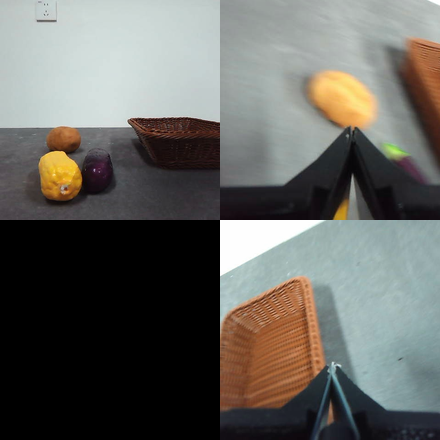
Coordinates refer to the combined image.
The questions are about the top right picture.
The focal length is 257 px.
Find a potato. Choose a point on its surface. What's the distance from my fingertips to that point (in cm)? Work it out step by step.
Where the fingertips would meet: at (351, 136), depth ≈ 13.3 cm
Potato: at (342, 98), depth ≈ 31.7 cm
Ahead = object depth - fingertip depth = 31.7 - 13.3 = 18.4 cm
Right of the fingertips ≈ -1.1 cm
Down from the fingertips ≈ -0.9 cm
Total distance = sqrt(ahead^2 + right^2 + down^2) = sqrt(18.4^2 + (-1.1)^2 + (-0.9)^2) = 18.5 cm
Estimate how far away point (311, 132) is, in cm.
31.6
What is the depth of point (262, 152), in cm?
27.0
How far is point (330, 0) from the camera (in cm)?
55.7
